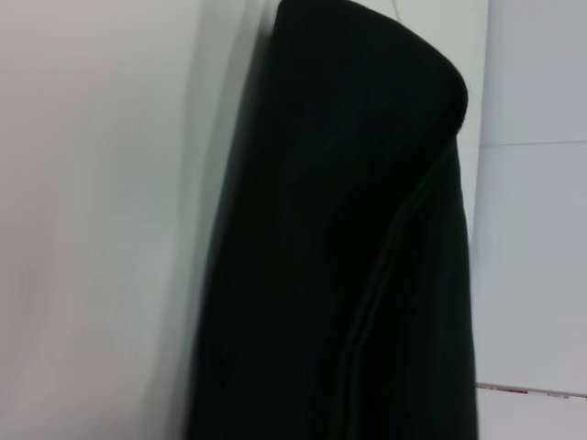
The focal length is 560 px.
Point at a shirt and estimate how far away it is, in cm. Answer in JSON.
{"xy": [348, 248], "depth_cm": 20.0}
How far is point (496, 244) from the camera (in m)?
0.816
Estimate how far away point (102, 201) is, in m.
0.145
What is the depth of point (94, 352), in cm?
14.3
